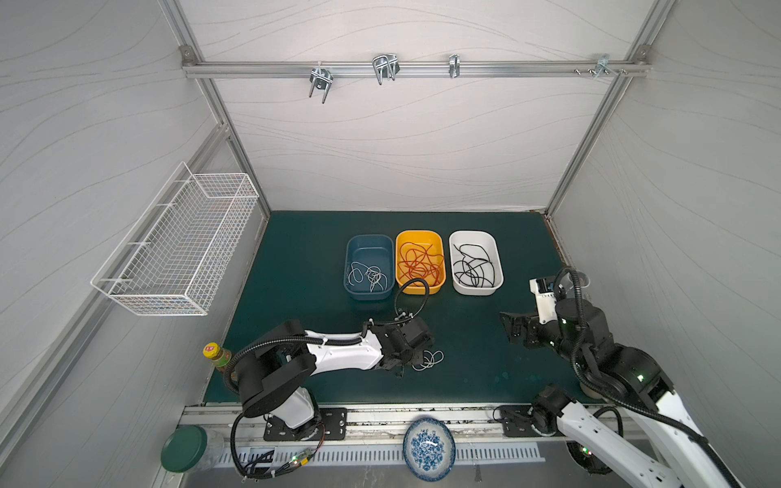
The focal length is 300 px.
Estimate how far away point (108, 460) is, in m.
0.575
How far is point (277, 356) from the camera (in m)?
0.488
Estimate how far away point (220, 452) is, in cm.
70.2
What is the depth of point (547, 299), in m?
0.604
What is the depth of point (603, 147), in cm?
96.7
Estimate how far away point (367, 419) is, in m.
0.760
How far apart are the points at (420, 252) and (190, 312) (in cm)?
71.6
